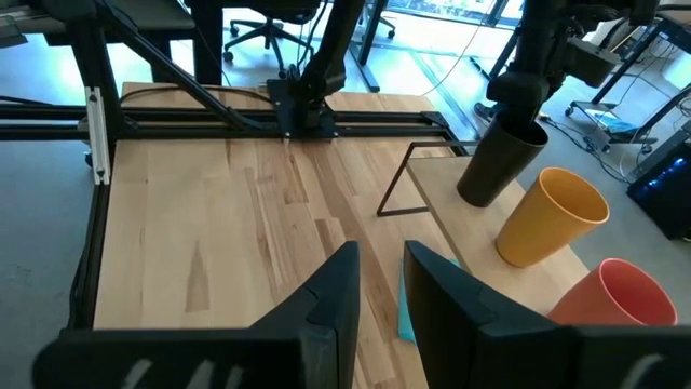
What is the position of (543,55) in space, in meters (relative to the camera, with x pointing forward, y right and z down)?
(0.426, 0.236, -0.172)

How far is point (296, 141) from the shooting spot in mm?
779

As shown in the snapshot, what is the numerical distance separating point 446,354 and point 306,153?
0.708 m

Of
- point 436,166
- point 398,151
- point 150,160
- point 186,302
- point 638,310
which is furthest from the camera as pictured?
point 398,151

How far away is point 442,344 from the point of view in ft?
0.242

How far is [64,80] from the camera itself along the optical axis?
82.25 inches

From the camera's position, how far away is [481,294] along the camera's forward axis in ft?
0.231

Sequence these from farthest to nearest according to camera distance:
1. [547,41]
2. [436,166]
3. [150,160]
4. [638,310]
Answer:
[150,160]
[436,166]
[547,41]
[638,310]

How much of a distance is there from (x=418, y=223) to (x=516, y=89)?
333 millimetres

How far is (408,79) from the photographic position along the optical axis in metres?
3.204

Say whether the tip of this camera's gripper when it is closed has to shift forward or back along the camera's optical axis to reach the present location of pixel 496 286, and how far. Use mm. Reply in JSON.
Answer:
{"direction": "forward", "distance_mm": 334}

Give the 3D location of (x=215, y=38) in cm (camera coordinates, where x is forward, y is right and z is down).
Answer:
(96.5, -38.0, -43.8)

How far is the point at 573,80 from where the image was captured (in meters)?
4.325

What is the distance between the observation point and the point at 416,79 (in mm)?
3242

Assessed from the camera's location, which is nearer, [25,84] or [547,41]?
[547,41]

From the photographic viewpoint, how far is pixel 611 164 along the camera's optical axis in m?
3.160

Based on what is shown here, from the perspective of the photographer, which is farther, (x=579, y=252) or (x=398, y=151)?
(x=579, y=252)

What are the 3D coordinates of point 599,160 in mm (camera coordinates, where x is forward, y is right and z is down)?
(3158, 2259, -324)

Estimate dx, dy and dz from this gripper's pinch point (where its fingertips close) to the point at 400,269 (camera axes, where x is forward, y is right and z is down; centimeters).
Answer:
(50.3, 7.4, 11.0)

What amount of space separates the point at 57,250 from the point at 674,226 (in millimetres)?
3813

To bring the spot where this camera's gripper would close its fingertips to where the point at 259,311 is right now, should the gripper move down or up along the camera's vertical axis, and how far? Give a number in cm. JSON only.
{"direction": "down", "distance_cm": 14.7}

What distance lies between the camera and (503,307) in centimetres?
6.5

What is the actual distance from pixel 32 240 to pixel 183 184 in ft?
4.361

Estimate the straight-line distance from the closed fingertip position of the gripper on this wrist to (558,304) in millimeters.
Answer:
403

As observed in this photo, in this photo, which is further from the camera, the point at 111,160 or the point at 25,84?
the point at 25,84

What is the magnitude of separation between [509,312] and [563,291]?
0.486 m

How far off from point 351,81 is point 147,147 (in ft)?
8.069
